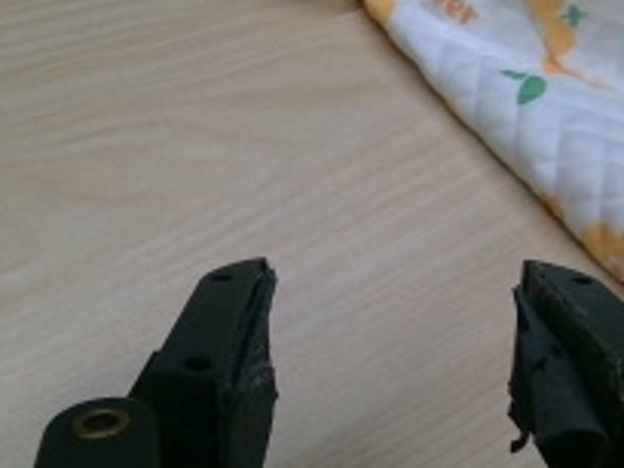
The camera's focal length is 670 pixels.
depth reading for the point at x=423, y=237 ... 17 centimeters
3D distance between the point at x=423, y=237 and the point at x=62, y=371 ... 9 centimeters
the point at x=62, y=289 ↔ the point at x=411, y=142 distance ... 10 centimeters
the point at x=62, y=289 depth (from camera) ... 15 centimeters
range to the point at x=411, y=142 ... 19 centimeters
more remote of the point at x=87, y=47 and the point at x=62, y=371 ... The point at x=87, y=47
